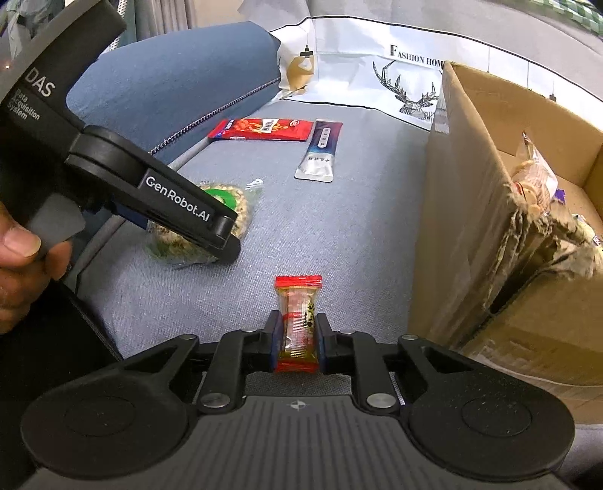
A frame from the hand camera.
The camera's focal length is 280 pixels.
### Depth of point [219, 424] from the viewer? Tell me briefly.
48 millimetres.

### From the camera, how far is point [158, 119]? Tell me briefly.
267 millimetres from the camera.

### Distance of point [346, 363] from the lens? Tell me briefly.
89 millimetres from the camera.

### i need the depth for point [371, 285]
Tell me briefly.
It's 200 millimetres away.

### How far does point [483, 264] lie from the point of view of this shot? Tell me briefly.
That's 68 millimetres.

### Between point [511, 140] and point [158, 119], how far is it? Tell me briefly.
Approximately 458 millimetres.

